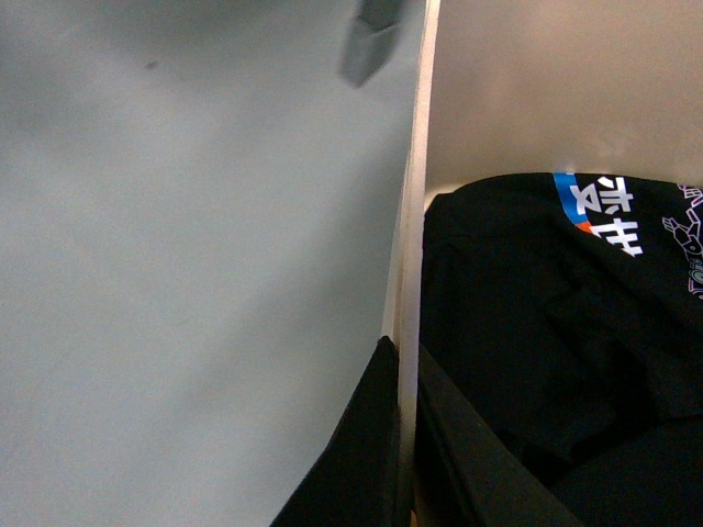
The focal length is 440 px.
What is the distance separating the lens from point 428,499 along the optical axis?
7.4cm

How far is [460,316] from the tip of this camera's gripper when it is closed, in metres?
0.172

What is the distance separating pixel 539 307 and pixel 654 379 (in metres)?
0.072

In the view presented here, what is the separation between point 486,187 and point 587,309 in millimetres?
98

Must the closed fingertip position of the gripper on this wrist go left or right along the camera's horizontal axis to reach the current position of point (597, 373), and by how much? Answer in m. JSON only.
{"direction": "right", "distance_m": 0.135}

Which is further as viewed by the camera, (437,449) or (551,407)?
(551,407)

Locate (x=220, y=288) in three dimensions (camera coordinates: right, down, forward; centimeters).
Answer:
(-11.5, 1.6, 38.4)

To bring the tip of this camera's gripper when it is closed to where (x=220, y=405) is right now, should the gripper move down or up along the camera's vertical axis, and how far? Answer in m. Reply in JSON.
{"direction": "down", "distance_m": 0.092}

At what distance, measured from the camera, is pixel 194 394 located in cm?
35.8

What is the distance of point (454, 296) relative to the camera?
267 mm

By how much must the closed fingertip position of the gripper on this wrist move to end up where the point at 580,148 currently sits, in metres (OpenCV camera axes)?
(0.126, -0.091, 0.157)

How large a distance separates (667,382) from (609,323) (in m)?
0.043

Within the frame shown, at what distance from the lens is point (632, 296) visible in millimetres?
268

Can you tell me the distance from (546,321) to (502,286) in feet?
0.111

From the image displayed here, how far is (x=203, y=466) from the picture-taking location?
34.1 cm

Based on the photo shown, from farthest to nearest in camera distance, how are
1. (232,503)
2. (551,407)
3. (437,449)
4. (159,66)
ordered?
1. (159,66)
2. (232,503)
3. (551,407)
4. (437,449)

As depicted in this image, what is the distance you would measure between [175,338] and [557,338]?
0.296m

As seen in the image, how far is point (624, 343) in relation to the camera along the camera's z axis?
25.7 cm

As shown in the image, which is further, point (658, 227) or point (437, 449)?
point (658, 227)

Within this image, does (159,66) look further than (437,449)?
Yes

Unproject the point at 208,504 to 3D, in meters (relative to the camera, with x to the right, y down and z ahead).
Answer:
(-0.109, 0.179, 0.332)

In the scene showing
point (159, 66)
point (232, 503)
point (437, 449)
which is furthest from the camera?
point (159, 66)

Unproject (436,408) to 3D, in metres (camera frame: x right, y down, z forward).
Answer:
(0.014, 0.023, 0.073)

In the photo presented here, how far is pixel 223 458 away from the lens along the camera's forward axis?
34.2 centimetres

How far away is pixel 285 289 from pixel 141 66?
0.298 m

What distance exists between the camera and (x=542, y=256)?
28.1cm

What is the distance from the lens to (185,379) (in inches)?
14.25
